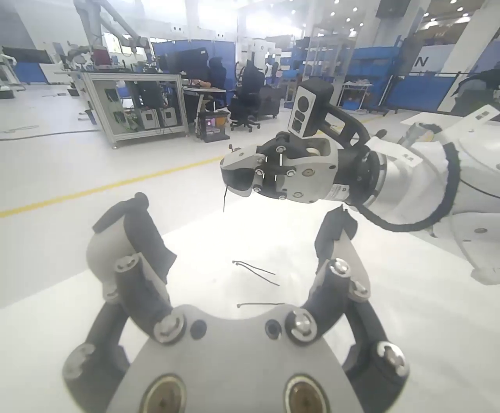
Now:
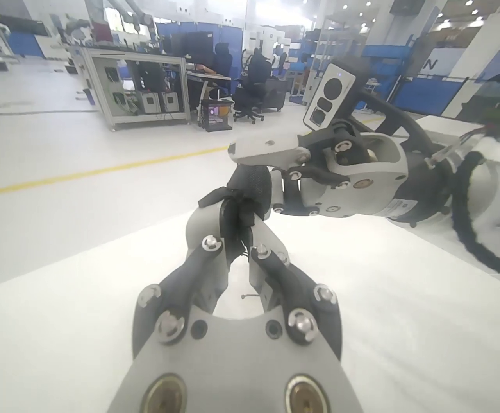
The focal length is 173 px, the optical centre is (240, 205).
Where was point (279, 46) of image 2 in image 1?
[270, 56]
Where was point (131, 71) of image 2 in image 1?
[130, 90]
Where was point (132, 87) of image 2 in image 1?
[131, 105]
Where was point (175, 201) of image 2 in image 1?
[177, 212]
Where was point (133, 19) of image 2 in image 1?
[129, 43]
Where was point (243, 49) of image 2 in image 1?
[236, 61]
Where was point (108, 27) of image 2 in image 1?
[107, 52]
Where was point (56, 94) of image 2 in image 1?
[59, 117]
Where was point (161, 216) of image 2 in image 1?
[164, 228]
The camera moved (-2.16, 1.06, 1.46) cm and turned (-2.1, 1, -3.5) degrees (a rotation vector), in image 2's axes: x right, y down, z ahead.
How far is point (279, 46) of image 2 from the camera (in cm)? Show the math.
In image 1: (270, 56)
Lens distortion: small
With the camera's turn undone = (270, 56) rotated by (2.1, -1, 3.5) degrees = (277, 47)
Disparity in x = 277 - 279 = -2 px, too small to triangulate
Depth by eye ≈ 366.2 cm
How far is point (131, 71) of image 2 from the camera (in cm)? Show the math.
In image 1: (130, 90)
Lens distortion: small
With the camera's turn undone = (130, 90) rotated by (2.1, -1, 3.5) degrees = (130, 72)
Disparity in x = 130 - 131 = -1 px, too small to triangulate
Depth by eye ≈ 250.4 cm
